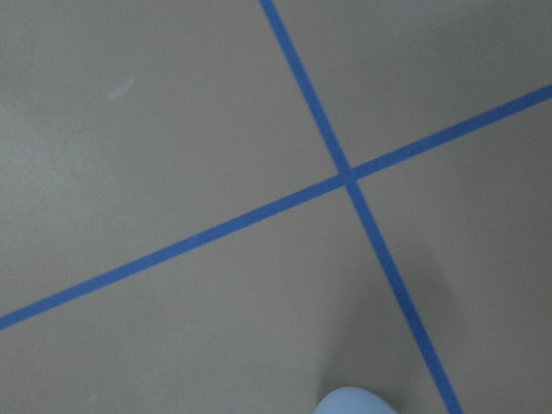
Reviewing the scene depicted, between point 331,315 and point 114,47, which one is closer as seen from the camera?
point 331,315

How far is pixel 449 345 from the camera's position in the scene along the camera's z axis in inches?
11.58

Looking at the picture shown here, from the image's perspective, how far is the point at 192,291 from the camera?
314mm

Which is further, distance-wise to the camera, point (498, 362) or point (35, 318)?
point (35, 318)

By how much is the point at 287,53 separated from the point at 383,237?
16.3 cm

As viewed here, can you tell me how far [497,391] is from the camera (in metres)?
0.289

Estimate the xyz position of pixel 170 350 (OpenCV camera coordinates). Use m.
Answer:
(-0.083, 0.110, 0.313)

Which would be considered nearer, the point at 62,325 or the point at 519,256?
the point at 519,256

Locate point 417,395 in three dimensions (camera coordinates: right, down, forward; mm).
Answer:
(104, 137, 294)

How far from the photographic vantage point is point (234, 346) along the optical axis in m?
0.308

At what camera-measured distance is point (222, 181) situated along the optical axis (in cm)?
31.8

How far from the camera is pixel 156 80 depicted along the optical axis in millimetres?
329

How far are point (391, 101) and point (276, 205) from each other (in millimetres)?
120

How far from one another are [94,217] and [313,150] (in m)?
0.185

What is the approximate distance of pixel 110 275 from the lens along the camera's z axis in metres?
0.322

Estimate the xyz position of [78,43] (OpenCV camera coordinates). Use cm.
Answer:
(-16.8, -14.0, 33.9)

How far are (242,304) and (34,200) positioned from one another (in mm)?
194

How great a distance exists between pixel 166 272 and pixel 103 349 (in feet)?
0.260

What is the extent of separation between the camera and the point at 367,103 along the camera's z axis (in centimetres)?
31.2

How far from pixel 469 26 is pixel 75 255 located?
0.361 meters

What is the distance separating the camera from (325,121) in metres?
0.313
